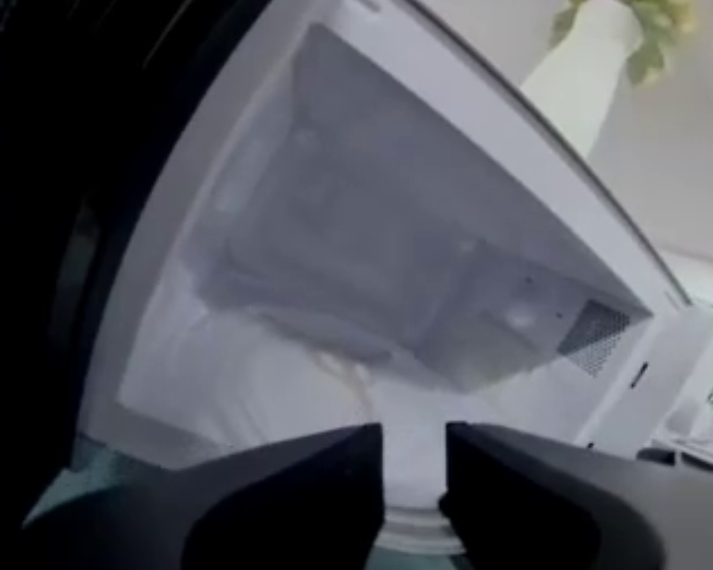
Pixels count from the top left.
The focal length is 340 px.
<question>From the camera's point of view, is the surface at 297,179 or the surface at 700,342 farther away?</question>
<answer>surface at 297,179</answer>
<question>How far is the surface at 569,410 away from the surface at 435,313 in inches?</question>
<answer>9.3</answer>
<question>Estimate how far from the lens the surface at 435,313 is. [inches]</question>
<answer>17.6</answer>
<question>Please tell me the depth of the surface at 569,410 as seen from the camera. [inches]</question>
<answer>9.0</answer>
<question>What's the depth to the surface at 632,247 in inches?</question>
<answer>6.5</answer>
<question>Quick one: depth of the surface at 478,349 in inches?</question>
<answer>13.9</answer>
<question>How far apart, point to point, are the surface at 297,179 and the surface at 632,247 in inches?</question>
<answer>12.7</answer>
